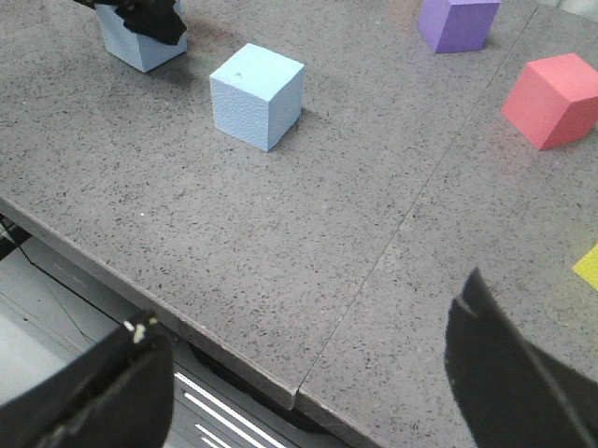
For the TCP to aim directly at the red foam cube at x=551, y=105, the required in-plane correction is 228 millimetres to the right and 15 millimetres up.
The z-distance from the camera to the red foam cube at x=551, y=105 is 424 millimetres.
